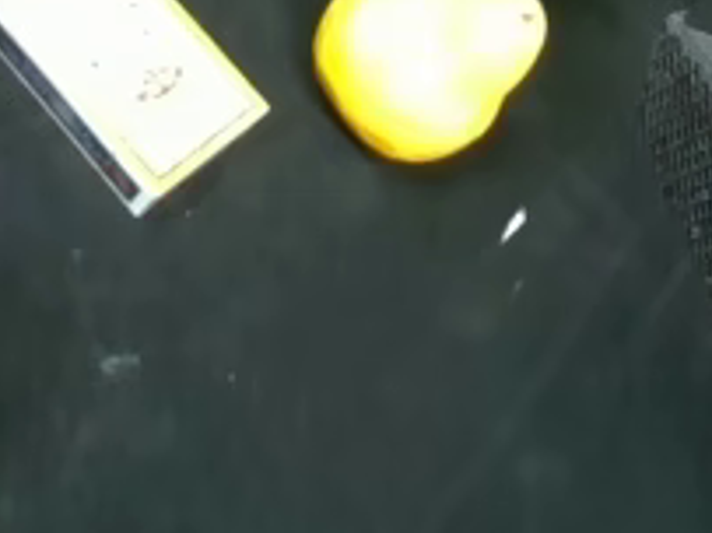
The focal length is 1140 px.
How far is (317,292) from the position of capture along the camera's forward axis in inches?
15.90

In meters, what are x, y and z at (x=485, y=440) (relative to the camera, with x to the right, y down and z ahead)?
(0.042, 0.059, 0.420)

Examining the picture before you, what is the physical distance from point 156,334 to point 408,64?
0.13m

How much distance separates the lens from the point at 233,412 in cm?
37.1

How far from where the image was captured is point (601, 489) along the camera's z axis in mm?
440

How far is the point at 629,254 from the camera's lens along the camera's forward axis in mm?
491

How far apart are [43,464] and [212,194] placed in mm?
113

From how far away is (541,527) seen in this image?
16.52 inches

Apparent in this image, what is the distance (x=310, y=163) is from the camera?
423 millimetres

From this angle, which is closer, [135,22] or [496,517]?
[135,22]

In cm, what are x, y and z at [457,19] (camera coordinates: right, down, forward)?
(3.5, -8.6, 40.3)

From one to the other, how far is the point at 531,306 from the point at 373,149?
3.28 inches

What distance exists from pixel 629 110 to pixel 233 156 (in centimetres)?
20.2

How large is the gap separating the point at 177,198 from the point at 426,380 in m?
0.11

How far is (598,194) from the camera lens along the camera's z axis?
0.50 metres

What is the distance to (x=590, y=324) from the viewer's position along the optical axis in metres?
0.47

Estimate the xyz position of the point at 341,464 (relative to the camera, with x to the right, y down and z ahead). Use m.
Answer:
(-0.006, 0.063, 0.385)

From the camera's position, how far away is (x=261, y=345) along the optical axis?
38.4 centimetres

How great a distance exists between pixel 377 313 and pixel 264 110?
8.2 cm
